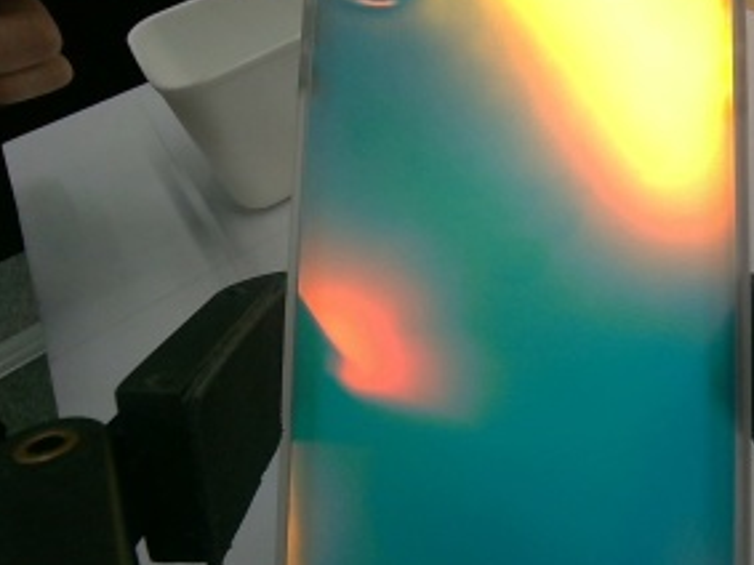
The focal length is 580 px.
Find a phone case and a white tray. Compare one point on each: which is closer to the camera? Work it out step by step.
Phone case: at (512, 281), depth ≈ 8.3 cm
White tray: at (225, 91), depth ≈ 29.0 cm
Depths: 8.3 < 29.0
Answer: phone case
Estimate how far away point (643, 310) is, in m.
0.08
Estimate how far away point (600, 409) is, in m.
0.08
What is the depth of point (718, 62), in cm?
8.4
